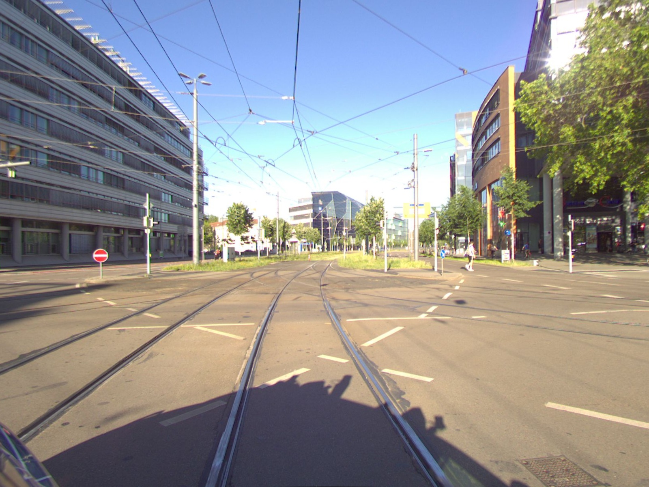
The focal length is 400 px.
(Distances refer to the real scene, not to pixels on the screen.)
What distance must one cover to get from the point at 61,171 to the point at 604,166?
4647 centimetres

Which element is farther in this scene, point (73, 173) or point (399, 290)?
point (73, 173)

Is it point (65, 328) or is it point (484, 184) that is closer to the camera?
point (65, 328)

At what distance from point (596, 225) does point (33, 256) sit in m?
59.7

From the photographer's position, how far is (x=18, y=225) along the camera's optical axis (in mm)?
36268

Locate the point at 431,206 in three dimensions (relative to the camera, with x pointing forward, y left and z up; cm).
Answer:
(5480, -1464, 491)

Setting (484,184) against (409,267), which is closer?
(409,267)

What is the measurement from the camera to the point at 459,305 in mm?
11337

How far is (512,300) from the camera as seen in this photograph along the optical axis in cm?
1239

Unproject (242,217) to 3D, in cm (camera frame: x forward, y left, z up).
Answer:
(4038, 815, 248)

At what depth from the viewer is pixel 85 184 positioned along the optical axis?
4436 centimetres

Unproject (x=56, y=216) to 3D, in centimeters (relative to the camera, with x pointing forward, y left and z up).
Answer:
(4007, 2622, 258)

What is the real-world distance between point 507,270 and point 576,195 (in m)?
7.60

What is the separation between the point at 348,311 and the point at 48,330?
21.4ft

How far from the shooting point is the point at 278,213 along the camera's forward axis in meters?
60.4

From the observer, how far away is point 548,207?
151 ft

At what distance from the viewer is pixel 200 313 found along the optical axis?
10.5 meters

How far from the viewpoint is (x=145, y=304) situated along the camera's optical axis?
12.4 meters

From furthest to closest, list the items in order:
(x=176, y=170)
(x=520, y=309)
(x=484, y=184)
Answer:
(x=176, y=170) → (x=484, y=184) → (x=520, y=309)

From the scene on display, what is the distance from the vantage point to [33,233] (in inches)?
1518

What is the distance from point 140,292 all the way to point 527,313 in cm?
1384

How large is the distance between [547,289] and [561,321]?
8001mm

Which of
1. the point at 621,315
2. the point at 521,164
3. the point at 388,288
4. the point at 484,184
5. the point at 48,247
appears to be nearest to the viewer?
the point at 621,315
